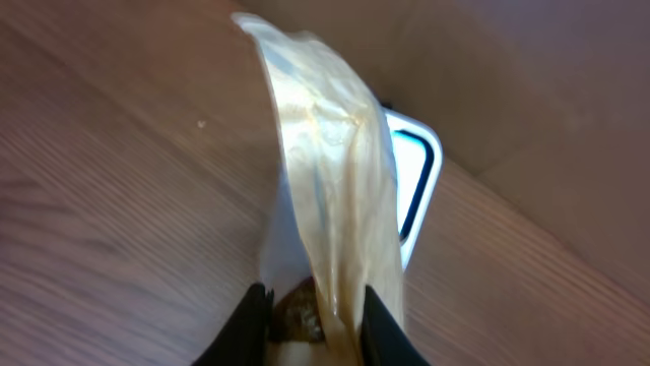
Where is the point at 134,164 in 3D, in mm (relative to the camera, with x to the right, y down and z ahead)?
(-156, -14, 272)

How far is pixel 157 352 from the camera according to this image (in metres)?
0.235

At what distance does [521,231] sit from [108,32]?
0.443 metres

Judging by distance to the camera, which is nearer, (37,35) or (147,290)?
(147,290)

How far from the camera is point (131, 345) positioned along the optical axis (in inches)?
9.19

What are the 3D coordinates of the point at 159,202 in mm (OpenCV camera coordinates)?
(-132, 17, 267)

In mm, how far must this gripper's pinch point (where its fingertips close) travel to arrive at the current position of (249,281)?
183

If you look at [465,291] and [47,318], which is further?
[465,291]

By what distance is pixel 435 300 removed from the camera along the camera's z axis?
11.35 inches

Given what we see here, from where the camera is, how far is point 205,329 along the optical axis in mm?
246

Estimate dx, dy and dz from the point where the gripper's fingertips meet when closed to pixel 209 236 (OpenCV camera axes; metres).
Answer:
(-0.091, 0.010, 0.172)

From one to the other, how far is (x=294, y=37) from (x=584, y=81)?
0.841ft

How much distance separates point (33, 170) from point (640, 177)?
46.6cm

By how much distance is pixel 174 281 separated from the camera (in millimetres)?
252

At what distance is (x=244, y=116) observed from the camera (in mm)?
306

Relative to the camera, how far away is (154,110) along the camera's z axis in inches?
11.42

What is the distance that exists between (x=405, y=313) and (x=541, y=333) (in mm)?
134

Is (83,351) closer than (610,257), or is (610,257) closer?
(83,351)

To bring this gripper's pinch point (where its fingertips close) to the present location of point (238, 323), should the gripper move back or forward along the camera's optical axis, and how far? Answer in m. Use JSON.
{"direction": "back", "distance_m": 0.025}

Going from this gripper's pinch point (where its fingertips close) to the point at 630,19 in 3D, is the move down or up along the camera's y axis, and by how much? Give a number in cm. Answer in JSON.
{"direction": "up", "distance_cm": 12.4}

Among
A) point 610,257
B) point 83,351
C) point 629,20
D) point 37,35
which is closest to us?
point 629,20

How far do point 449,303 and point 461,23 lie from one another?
0.229m

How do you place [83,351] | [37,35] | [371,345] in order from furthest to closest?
[37,35] > [83,351] > [371,345]

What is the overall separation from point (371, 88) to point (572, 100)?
179mm

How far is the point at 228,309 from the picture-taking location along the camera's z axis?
25.3 cm

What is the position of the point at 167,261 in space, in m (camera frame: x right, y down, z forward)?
(-0.121, 0.062, 0.255)

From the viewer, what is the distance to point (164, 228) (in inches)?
10.31
